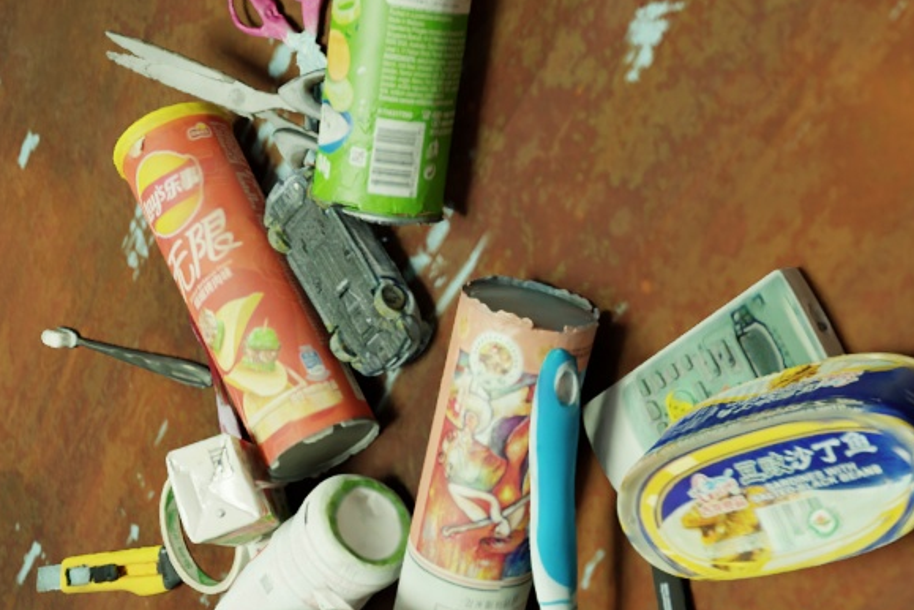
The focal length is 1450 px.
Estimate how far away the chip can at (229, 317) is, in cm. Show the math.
Edges: (161, 110), (329, 471)
Actual size across the view: about 22.7 cm
Size in pixels = sqrt((329 - 161)^2 + (471 - 110)^2) = 398 px
Depth = focal length * actual size / size in pixels = 1450 * 22.7 / 398 = 82.7 cm
